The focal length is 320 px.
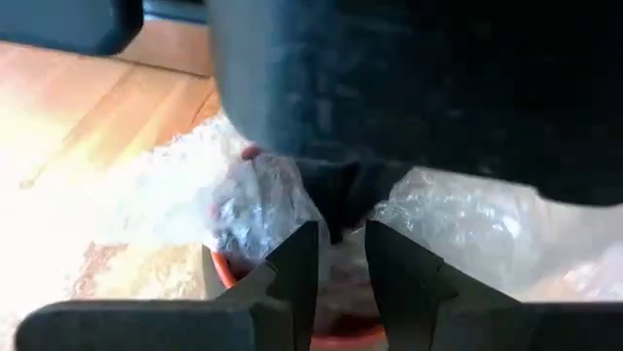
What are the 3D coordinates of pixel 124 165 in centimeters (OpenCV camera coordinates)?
(-12.6, -0.9, 20.7)

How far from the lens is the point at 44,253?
0.183 m

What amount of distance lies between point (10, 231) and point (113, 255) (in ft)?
0.213

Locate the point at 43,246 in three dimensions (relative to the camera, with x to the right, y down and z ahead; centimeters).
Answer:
(-16.0, 4.0, 18.4)

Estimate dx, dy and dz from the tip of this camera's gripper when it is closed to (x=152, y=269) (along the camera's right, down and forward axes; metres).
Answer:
(-0.104, 0.033, 0.071)

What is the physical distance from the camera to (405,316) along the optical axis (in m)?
0.072

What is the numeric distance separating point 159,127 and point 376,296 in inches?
7.60

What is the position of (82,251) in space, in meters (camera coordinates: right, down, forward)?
(-0.137, 0.042, 0.184)

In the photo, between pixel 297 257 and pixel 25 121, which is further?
pixel 25 121

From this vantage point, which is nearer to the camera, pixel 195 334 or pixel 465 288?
pixel 195 334

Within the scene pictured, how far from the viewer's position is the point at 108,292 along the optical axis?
17.6 centimetres

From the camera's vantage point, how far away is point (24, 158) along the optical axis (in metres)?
0.205

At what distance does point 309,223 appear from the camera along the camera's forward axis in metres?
0.101

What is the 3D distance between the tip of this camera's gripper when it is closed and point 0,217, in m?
0.216

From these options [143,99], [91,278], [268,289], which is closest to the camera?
[268,289]

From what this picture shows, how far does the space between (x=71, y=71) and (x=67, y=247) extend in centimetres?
13.6

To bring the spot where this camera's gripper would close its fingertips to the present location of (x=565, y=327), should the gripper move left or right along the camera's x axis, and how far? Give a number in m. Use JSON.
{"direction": "right", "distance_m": 0.018}

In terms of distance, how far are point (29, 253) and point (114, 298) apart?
0.057m

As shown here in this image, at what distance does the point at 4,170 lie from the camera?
0.660 ft

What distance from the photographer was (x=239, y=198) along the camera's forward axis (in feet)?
0.396

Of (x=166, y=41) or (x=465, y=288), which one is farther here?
(x=166, y=41)

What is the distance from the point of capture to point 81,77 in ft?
0.766

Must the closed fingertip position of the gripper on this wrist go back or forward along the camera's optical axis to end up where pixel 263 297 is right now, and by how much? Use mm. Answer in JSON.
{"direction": "back", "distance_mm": 52}

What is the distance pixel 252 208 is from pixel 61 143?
177 mm

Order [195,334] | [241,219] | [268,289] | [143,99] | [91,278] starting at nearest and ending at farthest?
[195,334] < [268,289] < [241,219] < [91,278] < [143,99]

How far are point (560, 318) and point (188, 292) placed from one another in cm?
17.7

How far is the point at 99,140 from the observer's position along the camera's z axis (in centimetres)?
21.3
